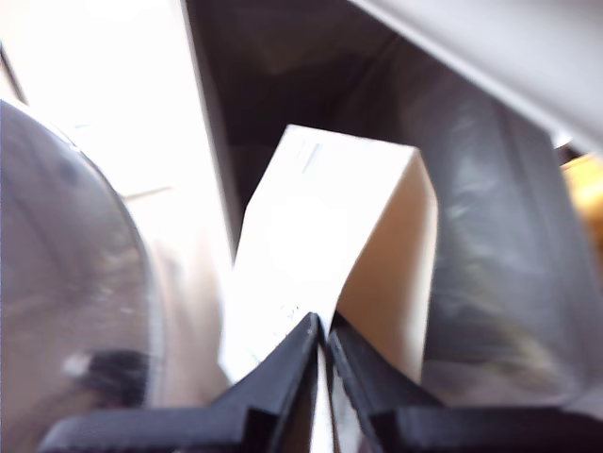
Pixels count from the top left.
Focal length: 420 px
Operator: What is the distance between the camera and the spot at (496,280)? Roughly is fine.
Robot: Approx. 13 inches
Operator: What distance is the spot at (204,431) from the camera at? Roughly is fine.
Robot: Approx. 2 inches
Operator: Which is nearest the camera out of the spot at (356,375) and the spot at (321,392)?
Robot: The spot at (356,375)
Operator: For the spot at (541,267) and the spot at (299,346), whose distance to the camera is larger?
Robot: The spot at (541,267)
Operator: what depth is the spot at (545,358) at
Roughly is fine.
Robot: Approx. 12 inches
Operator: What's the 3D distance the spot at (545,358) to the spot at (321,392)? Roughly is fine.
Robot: Approx. 10 inches
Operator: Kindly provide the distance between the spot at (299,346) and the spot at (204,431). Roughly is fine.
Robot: Approx. 2 inches
